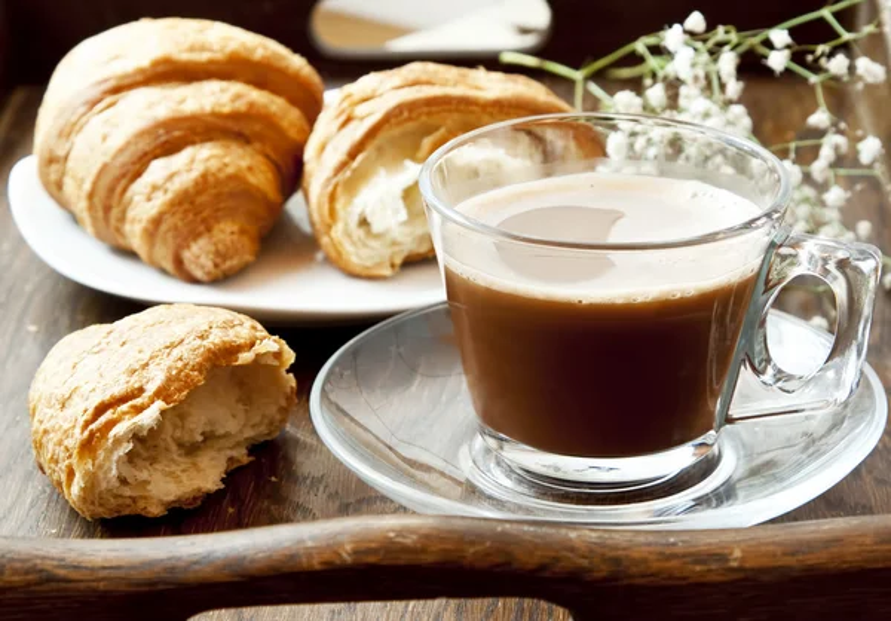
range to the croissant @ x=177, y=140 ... 59.4cm.
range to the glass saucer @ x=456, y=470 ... 47.0cm.
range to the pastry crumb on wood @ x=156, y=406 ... 46.3cm.
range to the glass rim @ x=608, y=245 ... 42.8cm.
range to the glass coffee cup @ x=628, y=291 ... 43.8cm.
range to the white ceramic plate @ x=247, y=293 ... 57.7cm.
